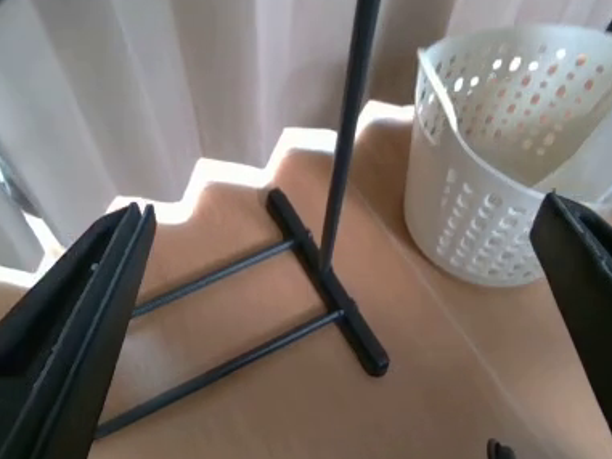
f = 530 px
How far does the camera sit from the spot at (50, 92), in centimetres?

Approx. 72.2 centimetres.

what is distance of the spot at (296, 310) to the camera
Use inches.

Approx. 37.0 inches.

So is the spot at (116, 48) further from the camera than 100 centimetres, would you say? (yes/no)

No.

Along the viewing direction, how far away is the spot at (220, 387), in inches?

Approx. 33.9 inches.

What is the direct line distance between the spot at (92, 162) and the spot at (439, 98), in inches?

Approx. 22.4 inches.

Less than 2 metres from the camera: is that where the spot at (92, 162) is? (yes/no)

Yes.

